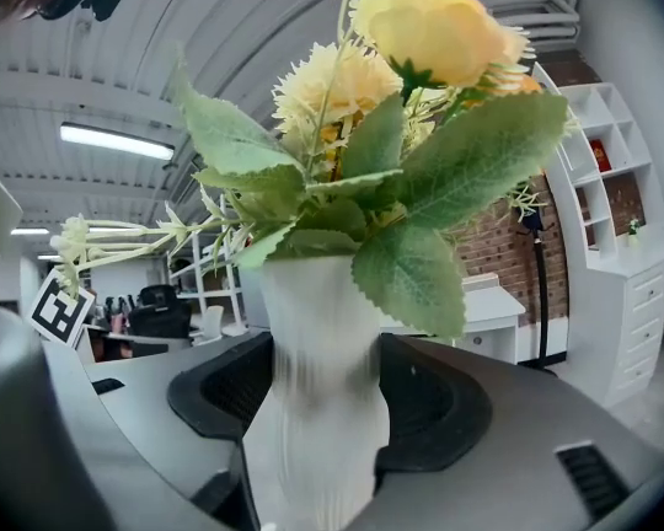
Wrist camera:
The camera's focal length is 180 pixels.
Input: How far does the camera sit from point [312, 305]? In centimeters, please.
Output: approximately 8.1 cm
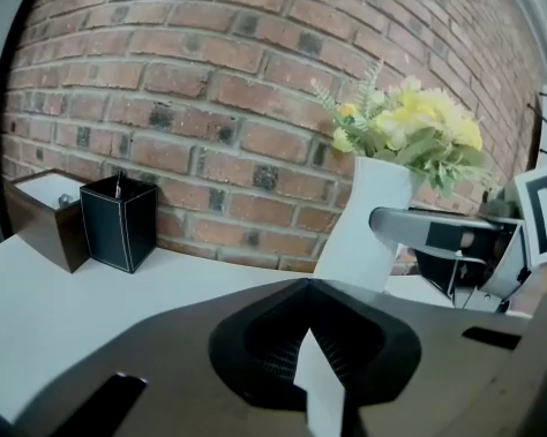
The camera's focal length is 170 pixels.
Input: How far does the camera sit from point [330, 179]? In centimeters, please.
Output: approximately 28.6 cm
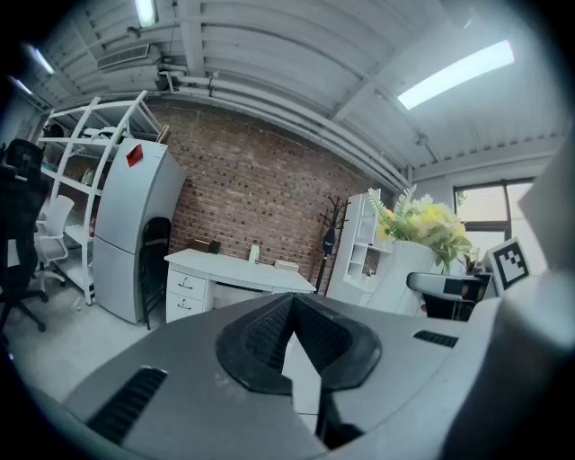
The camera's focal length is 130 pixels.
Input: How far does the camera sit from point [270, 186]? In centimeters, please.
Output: approximately 157.2 cm
